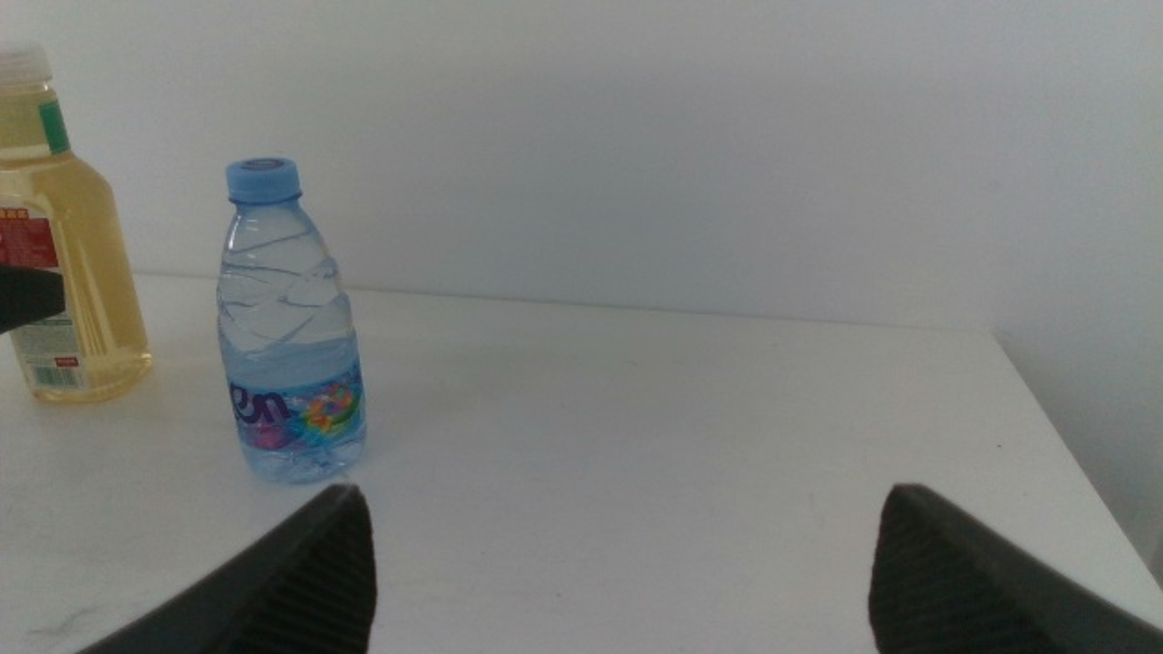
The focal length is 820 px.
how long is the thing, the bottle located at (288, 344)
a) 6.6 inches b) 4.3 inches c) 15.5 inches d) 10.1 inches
a

